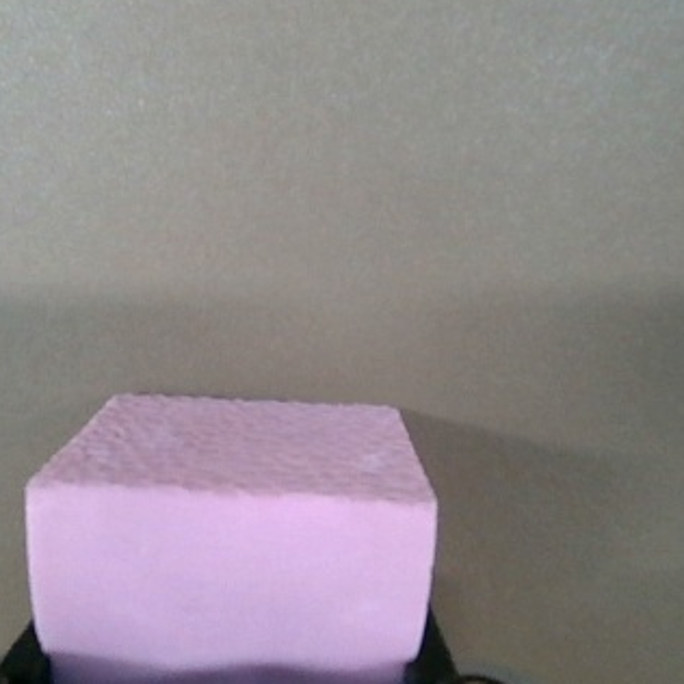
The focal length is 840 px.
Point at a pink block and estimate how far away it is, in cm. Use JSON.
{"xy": [213, 533], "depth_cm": 11.7}
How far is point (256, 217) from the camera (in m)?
0.171
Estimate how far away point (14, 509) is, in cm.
18.5
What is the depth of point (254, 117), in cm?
16.8
